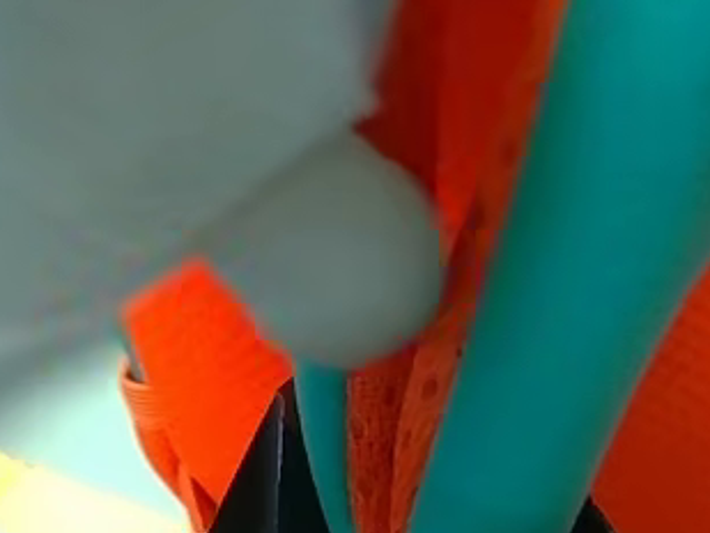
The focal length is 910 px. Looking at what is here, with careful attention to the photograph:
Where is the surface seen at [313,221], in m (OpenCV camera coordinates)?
(-0.003, -0.003, 0.067)

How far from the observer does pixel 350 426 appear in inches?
3.25

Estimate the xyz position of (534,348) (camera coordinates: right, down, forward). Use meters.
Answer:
(0.014, 0.006, 0.071)

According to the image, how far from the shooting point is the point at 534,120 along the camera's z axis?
0.068m

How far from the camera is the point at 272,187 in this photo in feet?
0.216

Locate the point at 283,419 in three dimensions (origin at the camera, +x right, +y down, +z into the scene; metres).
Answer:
(-0.008, 0.017, 0.102)

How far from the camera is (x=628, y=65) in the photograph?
0.063m

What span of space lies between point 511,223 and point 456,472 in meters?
0.022

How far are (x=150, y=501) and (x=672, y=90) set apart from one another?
10.57 inches

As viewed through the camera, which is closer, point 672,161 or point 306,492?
point 672,161

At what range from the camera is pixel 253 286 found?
7.0 centimetres

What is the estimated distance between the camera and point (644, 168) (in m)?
0.065

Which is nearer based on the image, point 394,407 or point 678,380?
point 394,407

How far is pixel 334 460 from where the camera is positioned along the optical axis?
85 mm

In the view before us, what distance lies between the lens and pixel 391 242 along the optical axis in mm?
70

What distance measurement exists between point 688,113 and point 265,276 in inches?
1.26

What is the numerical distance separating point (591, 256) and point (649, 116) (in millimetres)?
11

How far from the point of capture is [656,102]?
63 millimetres
